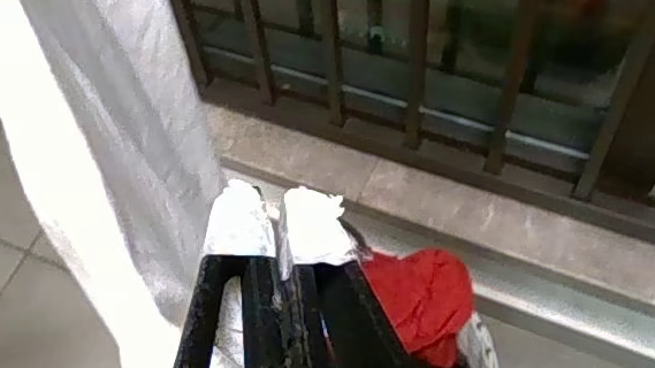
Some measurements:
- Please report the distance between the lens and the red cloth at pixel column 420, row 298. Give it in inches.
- 39.2 in
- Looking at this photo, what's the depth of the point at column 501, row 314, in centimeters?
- 127.0 cm
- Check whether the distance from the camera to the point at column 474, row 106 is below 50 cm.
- No
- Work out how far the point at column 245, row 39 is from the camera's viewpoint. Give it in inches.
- 45.1 in
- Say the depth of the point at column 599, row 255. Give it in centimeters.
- 108.3 cm
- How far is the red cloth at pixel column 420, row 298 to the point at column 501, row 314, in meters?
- 0.324 m
